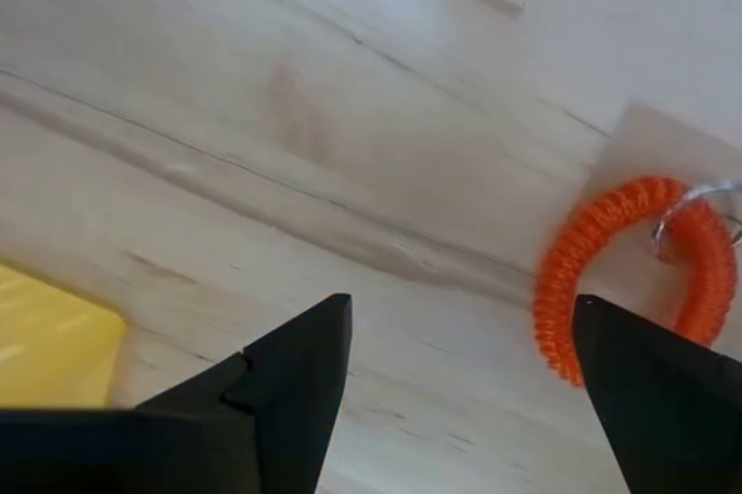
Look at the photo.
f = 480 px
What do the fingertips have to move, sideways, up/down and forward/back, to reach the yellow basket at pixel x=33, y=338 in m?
Left: 0.100 m; down: 0.007 m; back: 0.002 m.
